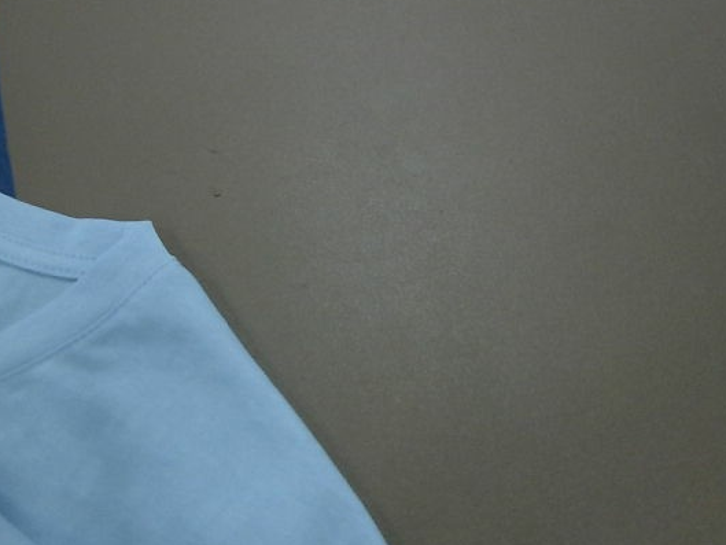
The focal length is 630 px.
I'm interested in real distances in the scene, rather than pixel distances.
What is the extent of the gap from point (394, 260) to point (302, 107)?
80 millimetres

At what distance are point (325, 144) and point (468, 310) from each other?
0.283ft

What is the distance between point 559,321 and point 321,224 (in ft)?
0.283

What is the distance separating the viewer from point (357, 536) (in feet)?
0.545

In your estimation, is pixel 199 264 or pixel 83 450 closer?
pixel 83 450

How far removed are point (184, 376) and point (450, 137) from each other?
13.3cm

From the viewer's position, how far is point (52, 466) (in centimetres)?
18.0

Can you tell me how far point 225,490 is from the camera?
0.576ft

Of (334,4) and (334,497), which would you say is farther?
(334,4)

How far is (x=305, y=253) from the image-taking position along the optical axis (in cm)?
21.9

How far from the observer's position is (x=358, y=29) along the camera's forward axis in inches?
10.93

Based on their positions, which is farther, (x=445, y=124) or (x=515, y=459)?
(x=445, y=124)

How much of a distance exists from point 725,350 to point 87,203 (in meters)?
0.221

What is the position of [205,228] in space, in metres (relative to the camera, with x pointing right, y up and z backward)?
(-0.056, 0.016, -0.224)

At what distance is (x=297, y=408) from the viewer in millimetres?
191

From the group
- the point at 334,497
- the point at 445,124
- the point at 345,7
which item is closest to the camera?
the point at 334,497

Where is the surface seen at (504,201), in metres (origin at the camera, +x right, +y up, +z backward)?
(0.051, 0.026, -0.230)

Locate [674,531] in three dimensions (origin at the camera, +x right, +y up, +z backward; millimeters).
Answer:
(83, -70, -173)

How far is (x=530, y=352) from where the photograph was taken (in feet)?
0.655

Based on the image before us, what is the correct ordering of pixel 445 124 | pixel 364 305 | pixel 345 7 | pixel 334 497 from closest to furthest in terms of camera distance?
1. pixel 334 497
2. pixel 364 305
3. pixel 445 124
4. pixel 345 7

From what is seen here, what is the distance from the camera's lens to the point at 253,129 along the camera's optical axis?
248 millimetres

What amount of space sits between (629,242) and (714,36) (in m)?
0.121

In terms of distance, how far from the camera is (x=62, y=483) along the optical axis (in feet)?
0.581
